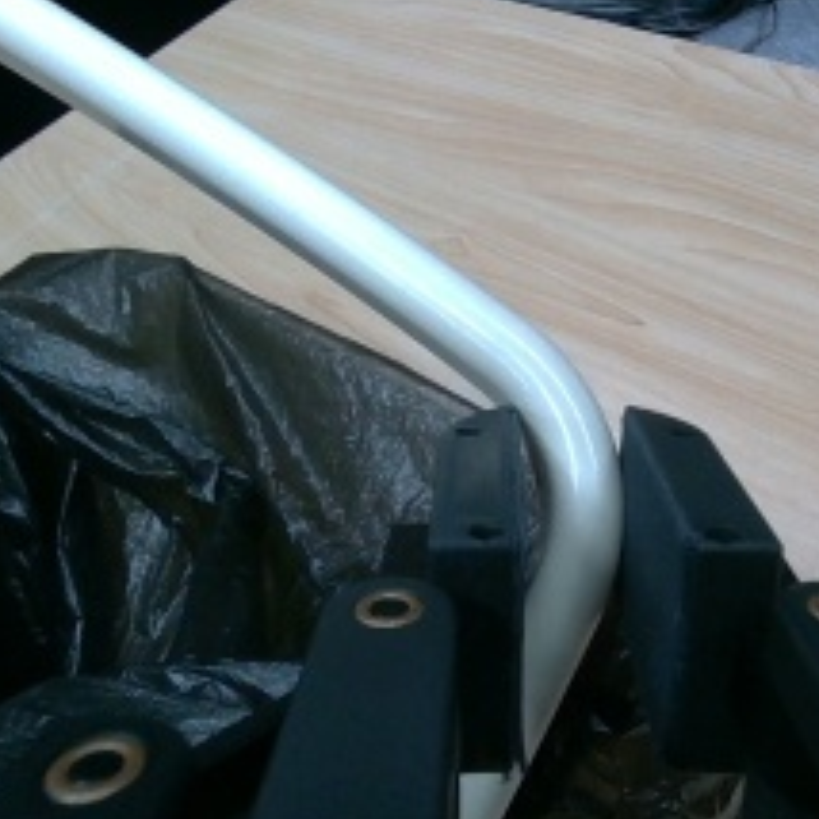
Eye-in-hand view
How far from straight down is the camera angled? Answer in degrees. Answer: 41 degrees
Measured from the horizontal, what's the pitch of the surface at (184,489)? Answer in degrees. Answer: 39 degrees
